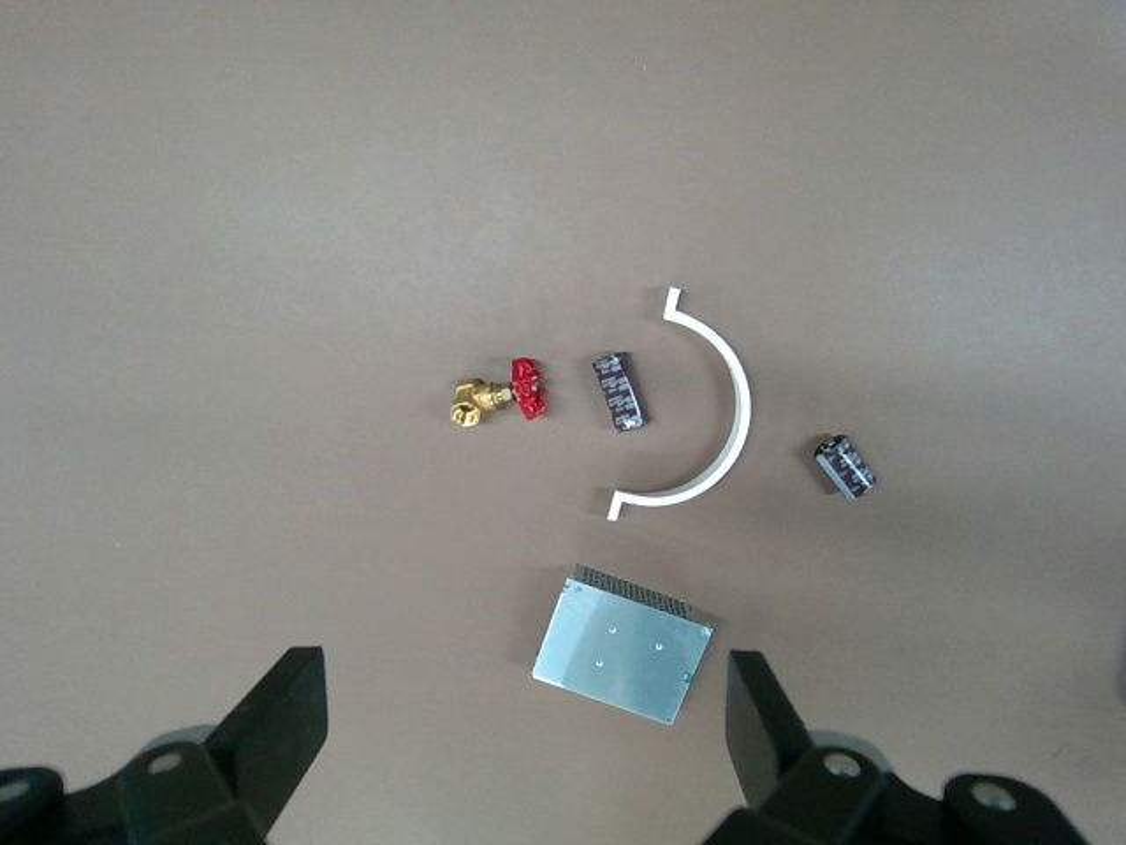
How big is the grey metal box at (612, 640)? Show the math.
Real size ~ 12.9 cm
Endpoints: (553, 619), (695, 671)
Size in pixels = sqrt((695 - 553)**2 + (671 - 619)**2) = 151 px
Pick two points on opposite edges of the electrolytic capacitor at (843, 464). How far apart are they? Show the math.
Real size ~ 5.2 cm
Endpoints: (826, 440), (864, 493)
Size in pixels = sqrt((864 - 826)**2 + (493 - 440)**2) = 65 px
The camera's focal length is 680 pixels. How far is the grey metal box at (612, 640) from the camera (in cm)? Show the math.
Distance from the camera = focal length * real size / size in pixels = 680 * 12.9 / 151 = 58.1 cm
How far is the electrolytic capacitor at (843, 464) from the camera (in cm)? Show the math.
Distance from the camera = focal length * real size / size in pixels = 680 * 5.2 / 65 = 54.4 cm
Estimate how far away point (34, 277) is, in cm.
59.0
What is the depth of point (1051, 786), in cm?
61.8
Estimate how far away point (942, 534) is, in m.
0.58
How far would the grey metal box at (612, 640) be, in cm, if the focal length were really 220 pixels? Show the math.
Distance from the camera = focal length * real size / size in pixels = 220 * 12.9 / 151 = 18.8 cm
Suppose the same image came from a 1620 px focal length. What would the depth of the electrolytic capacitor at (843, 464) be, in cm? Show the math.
Distance from the camera = focal length * real size / size in pixels = 1620 * 5.2 / 65 = 129.6 cm
